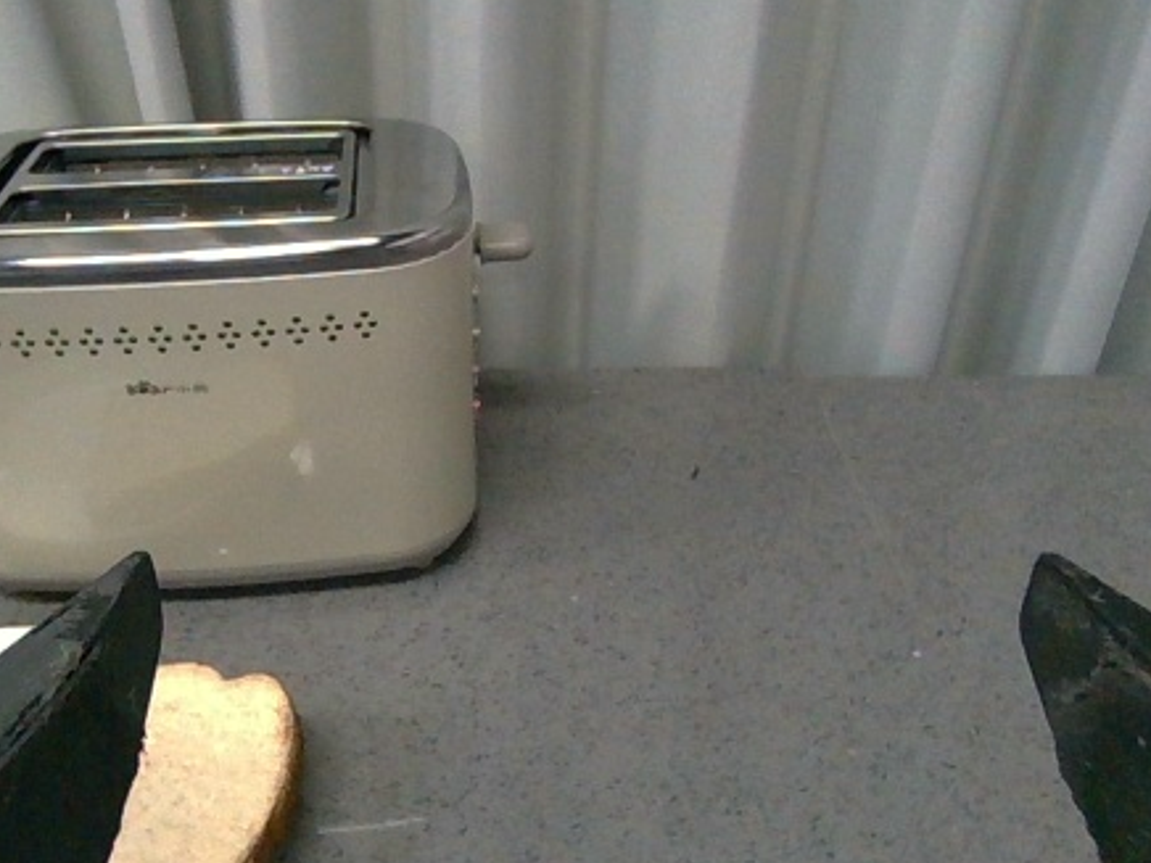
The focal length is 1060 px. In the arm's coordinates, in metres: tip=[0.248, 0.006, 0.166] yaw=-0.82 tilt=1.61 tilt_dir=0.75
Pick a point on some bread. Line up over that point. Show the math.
Bread: pixel (209, 806)
Spot straight below the gripper: below the image
Error right in the image ≈ -0.110 m
Error up in the image ≈ 0.164 m
Image right, in the arm's axes = (cos(yaw), sin(yaw)) = (cos(-0.82), sin(-0.82)) = (0.682, -0.731)
Image up, in the arm's axes = (-sin(yaw), cos(yaw)) = (0.731, 0.682)
Move = error right × image right + error up × image up = -0.110 × (0.682, -0.731) + 0.164 × (0.731, 0.682) = (0.045, 0.192) m
New position = tip + move = (0.248, 0.006) + (0.045, 0.192) = (0.293, 0.198) m
Distance to move = √(0.045² + 0.192²) = 0.197 m
Lined up already (within 0.02 m)? 0.197 ≥ 0.02, so no
